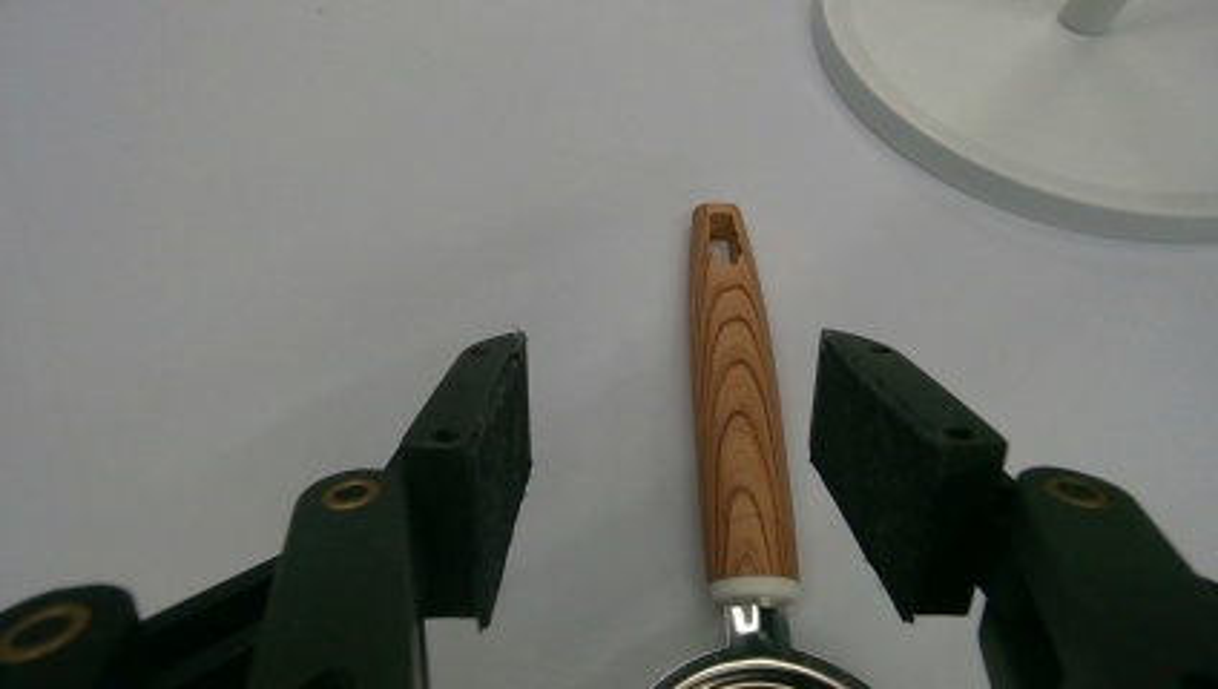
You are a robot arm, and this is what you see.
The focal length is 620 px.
(1) Let's figure out how wide the handle at pixel (x=736, y=414) is.
Solution: 20 millimeters
